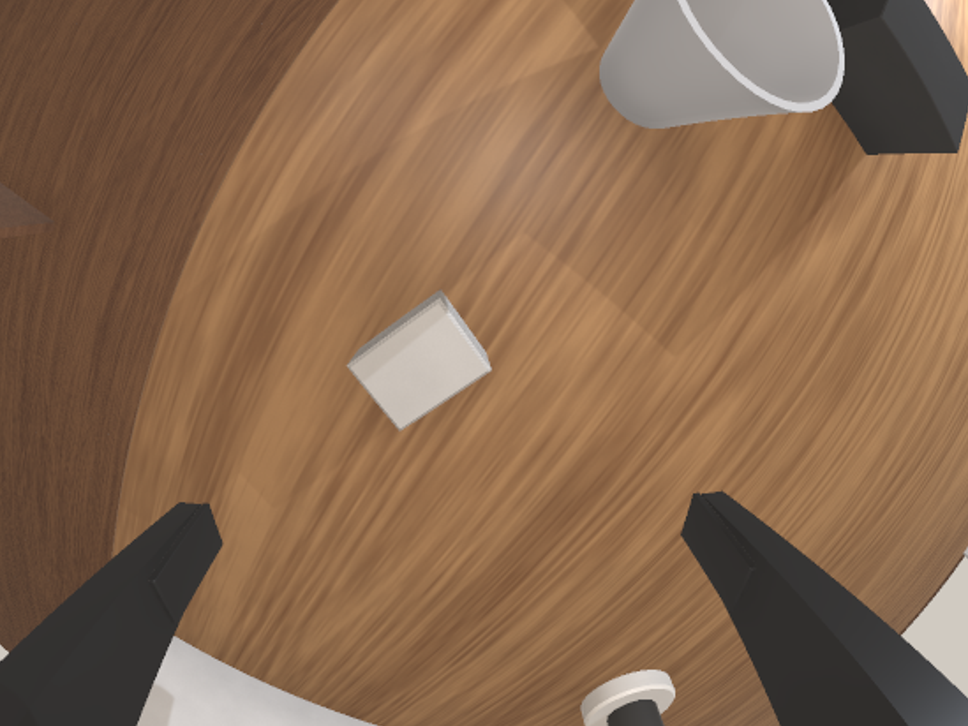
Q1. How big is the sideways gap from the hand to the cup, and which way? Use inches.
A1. right by 4.7 inches

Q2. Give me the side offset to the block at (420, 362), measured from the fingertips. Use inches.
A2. left by 0.5 inches

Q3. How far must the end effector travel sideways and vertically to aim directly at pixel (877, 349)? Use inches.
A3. right by 12.0 inches, up by 0.5 inches

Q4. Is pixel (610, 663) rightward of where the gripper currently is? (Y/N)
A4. Y

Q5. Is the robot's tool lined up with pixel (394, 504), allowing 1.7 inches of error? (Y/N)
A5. N

